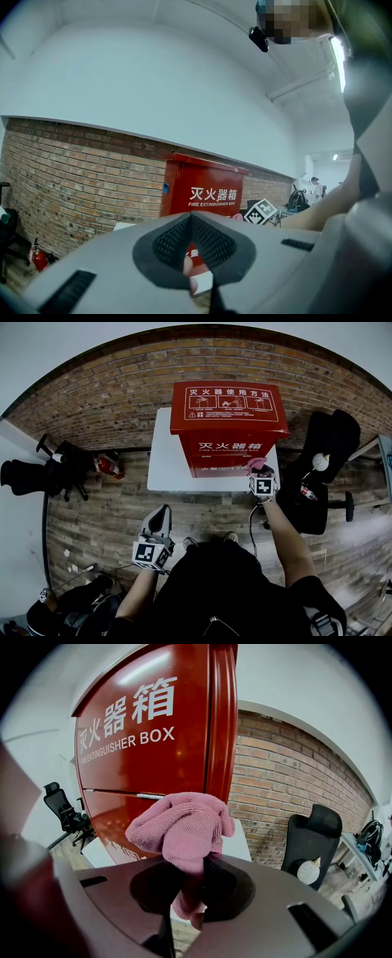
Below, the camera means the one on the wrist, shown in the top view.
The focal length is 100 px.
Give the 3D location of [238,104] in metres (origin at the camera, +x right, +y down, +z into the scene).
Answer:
(0.505, -0.633, 1.106)

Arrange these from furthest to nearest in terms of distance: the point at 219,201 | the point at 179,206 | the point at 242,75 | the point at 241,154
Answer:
the point at 242,75
the point at 241,154
the point at 219,201
the point at 179,206

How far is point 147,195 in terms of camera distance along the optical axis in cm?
70.2

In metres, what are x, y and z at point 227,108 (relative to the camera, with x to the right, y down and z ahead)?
(0.343, -0.514, 1.016)

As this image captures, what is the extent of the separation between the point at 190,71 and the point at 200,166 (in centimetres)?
102.2

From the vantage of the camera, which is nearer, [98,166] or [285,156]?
[98,166]

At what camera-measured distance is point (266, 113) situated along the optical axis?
1442 mm

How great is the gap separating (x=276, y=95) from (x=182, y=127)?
203.4 cm

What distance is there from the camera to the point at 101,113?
509 millimetres

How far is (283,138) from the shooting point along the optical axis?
65.90 inches

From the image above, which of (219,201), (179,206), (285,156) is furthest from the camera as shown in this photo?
(285,156)

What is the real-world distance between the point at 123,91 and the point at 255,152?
1433 millimetres

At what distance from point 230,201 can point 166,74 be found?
1.054 m

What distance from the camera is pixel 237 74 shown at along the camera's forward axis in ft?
3.991

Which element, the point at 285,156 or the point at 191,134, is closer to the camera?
the point at 191,134

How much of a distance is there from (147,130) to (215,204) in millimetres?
621

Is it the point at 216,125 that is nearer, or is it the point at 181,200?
the point at 181,200

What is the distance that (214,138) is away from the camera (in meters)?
0.894

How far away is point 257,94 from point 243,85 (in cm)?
35.4

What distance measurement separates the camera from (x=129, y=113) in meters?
0.598

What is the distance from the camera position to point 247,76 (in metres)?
1.360

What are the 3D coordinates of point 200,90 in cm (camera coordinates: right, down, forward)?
(4.7, -63.3, 87.9)

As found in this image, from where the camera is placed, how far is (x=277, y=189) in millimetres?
1659
